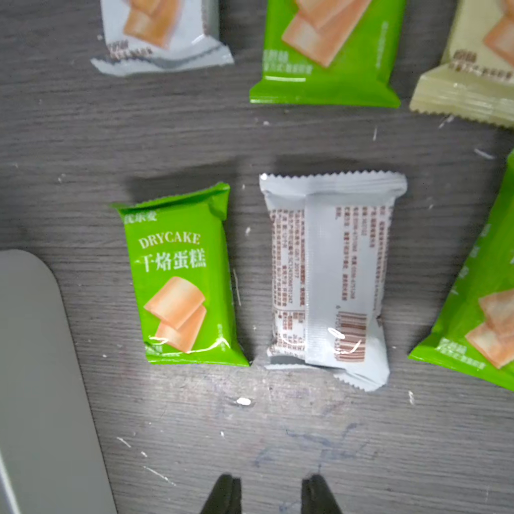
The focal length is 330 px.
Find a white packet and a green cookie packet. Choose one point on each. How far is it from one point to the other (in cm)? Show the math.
White packet: at (332, 212), depth: about 12.5 cm
Green cookie packet: at (332, 42), depth: about 11.1 cm
Gap across the image: about 5.0 cm
Depth gap = 12.5 - 11.1 = 1.4 cm
Total distance = sqrt(gap across the image^2 + depth gap^2) = sqrt(5.0^2 + 1.4^2) = 5.2 cm
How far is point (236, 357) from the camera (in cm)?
15.4
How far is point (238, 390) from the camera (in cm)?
17.1
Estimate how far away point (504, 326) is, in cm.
12.6
